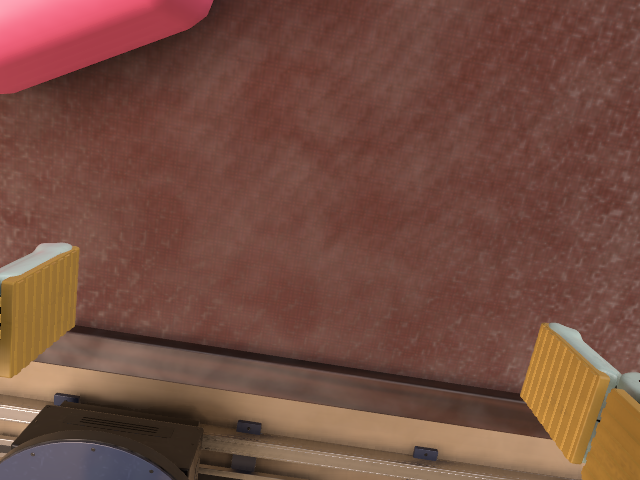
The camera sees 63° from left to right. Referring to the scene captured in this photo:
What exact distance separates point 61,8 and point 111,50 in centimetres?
7.1

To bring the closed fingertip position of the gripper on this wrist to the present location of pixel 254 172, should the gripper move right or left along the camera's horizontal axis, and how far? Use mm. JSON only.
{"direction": "left", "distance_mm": 42}

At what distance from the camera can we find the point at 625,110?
0.357 metres

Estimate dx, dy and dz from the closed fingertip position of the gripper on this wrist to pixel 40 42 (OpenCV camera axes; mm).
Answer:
(-128, -126, 46)

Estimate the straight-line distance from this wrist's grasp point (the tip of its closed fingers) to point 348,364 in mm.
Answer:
218

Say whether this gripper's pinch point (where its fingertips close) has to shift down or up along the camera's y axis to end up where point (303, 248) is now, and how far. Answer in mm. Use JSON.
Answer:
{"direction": "up", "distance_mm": 26}

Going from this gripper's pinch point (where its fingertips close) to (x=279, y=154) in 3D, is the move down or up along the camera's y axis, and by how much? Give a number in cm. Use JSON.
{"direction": "up", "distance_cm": 9.2}

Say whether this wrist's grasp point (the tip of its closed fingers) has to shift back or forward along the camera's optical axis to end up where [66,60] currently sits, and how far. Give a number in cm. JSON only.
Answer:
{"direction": "forward", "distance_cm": 8.9}

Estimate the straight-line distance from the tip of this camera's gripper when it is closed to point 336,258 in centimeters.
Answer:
18.5

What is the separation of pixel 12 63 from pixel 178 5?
3.41 inches

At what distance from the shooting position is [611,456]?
0.150 metres

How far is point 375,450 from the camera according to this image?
4.305 feet

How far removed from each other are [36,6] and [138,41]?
78 millimetres

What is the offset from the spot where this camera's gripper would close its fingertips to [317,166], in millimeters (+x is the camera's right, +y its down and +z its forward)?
(3, -84, 165)

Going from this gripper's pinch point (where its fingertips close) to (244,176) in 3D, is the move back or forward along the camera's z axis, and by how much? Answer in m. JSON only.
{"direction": "forward", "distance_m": 0.167}

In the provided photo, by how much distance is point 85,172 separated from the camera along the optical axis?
36.9 cm

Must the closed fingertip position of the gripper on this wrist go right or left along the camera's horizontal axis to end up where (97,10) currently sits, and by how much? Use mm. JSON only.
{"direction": "left", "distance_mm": 97}

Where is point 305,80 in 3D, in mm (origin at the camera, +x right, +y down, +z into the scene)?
(-10, -107, 352)

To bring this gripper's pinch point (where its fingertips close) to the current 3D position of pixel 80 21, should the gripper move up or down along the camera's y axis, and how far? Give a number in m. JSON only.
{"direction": "up", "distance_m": 0.133}

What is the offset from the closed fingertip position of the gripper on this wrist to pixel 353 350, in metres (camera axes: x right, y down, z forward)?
(0.031, 0.054, 0.203)
